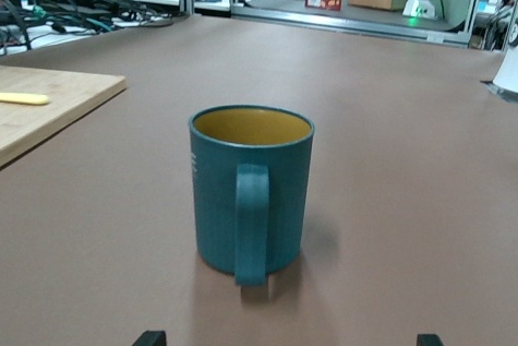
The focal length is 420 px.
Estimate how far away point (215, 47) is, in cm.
103.9
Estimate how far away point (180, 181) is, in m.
0.393
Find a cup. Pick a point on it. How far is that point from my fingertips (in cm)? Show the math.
Where the fingertips would meet: pixel (293, 340), depth ~ 16.4 cm
Cup: pixel (249, 148), depth ~ 24.2 cm
Ahead = object depth - fingertip depth = 24.2 - 16.4 = 7.8 cm
Right of the fingertips ~ -3.0 cm
Down from the fingertips ~ -8.0 cm
Distance = sqrt(ahead**2 + right**2 + down**2) = sqrt(7.8**2 + (-3.0)**2 + (-8.0)**2) = 11.6 cm
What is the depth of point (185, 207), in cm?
35.5
